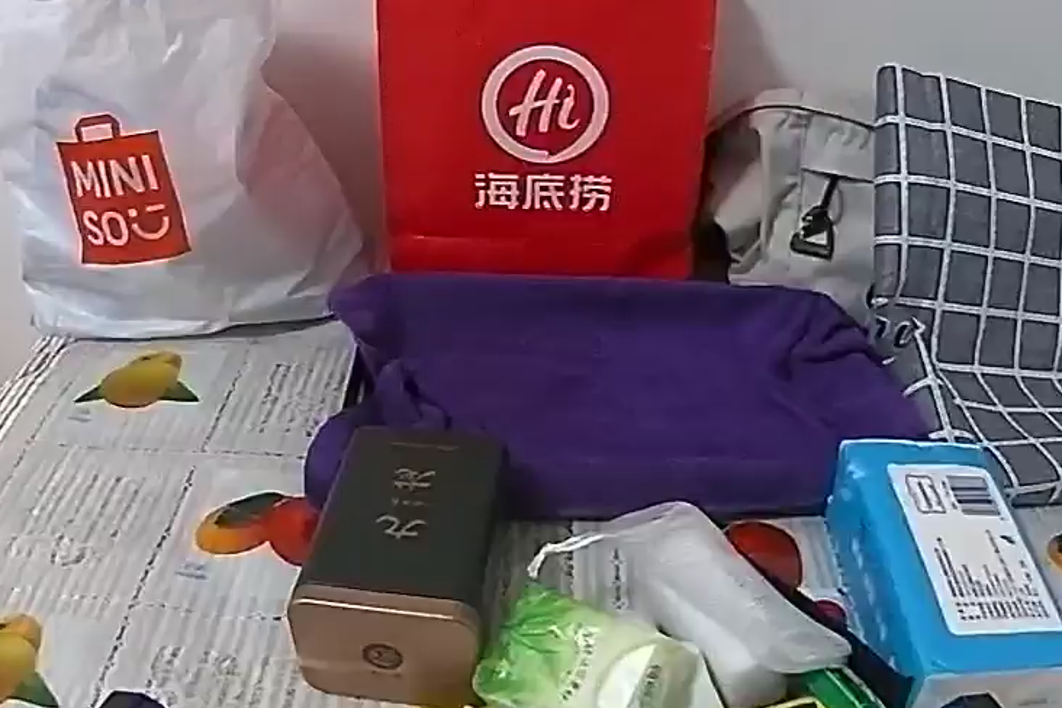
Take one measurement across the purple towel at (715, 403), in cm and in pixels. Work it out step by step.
Physical size ≈ 35.8 cm
Opposite edges: (348, 392), (920, 410)
Apparent size = √((920 - 348)² + (410 - 392)²) = 572 px
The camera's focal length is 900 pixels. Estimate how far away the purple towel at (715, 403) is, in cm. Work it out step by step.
Depth = focal length · physical size / apparent size = 900 · 35.8 / 572 = 56.3 cm
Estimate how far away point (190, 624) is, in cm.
41.2
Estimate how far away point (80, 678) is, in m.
0.378
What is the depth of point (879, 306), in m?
0.578
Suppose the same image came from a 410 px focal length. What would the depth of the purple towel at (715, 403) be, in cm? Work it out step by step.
Depth = focal length · physical size / apparent size = 410 · 35.8 / 572 = 25.7 cm
